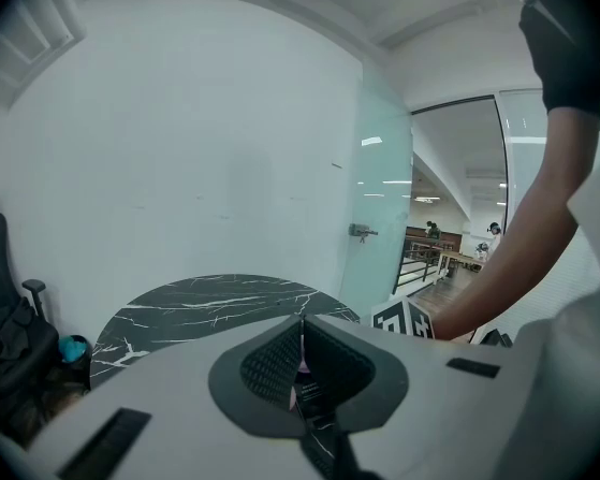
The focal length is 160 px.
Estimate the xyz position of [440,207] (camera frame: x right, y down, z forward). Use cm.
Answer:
(403.1, -91.8, 372.8)

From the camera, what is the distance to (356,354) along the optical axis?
63 millimetres

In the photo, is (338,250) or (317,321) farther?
(338,250)

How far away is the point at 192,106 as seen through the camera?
559 millimetres

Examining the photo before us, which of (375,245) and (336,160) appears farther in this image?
(375,245)

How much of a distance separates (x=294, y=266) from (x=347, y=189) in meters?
0.621

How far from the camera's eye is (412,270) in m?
2.953

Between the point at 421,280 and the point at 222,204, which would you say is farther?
the point at 421,280

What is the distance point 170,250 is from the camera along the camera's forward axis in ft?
2.122

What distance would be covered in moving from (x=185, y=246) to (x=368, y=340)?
0.841 m

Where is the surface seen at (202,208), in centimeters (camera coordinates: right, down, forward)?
(-46.0, -14.6, 69.1)

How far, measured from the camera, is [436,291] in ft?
8.537

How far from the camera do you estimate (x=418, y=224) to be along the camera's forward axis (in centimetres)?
418.5

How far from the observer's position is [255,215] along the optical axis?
81.5 centimetres

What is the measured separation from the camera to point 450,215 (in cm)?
353.5

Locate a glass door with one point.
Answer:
(378, 213)

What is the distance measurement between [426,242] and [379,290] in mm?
3166

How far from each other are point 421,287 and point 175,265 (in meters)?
3.613
